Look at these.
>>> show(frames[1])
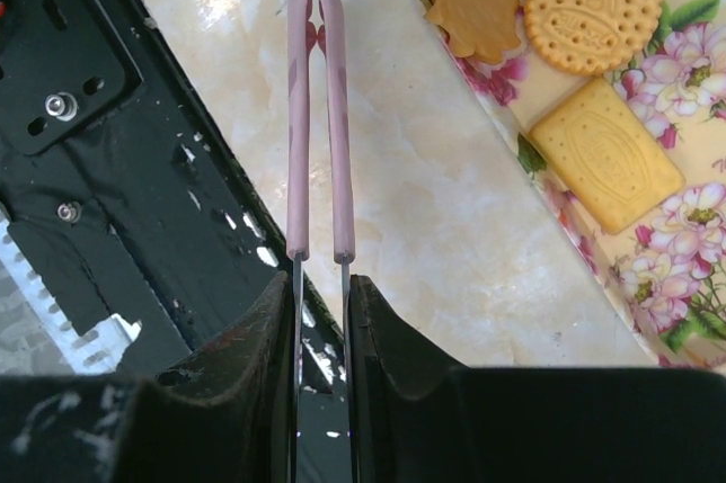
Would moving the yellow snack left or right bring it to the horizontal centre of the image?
left

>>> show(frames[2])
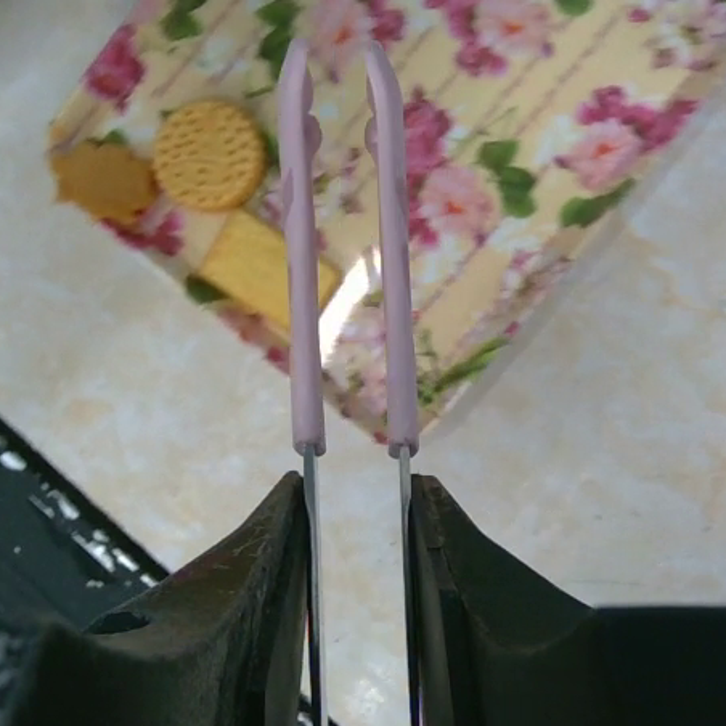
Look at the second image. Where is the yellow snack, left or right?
left

